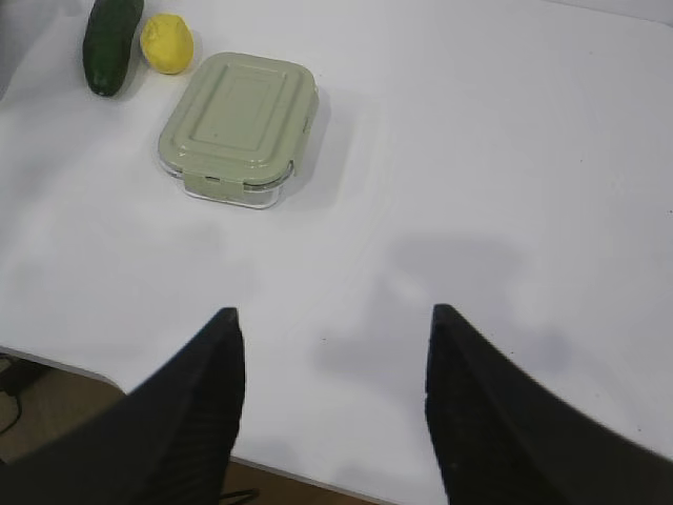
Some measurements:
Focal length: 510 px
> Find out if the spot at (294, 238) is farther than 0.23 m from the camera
Yes
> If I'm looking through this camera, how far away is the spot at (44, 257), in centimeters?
38.8 cm
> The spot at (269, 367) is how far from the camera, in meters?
0.354 m
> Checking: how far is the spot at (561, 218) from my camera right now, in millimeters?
447 mm
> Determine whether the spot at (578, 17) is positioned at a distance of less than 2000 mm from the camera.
Yes
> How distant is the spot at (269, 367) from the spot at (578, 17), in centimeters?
55.7 cm
